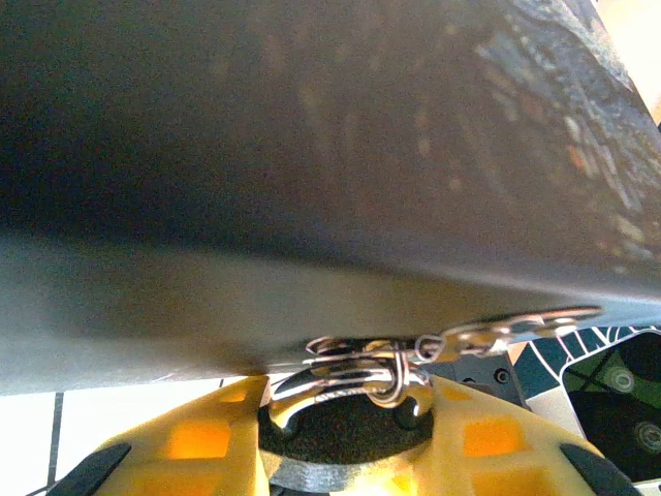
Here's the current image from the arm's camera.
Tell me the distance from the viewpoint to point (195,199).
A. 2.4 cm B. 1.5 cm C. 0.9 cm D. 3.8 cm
D
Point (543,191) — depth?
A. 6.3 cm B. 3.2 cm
A
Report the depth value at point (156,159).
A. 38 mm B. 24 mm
A
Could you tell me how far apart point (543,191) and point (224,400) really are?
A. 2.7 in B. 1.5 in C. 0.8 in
A
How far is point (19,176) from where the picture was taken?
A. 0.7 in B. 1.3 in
B
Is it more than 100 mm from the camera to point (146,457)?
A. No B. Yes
A
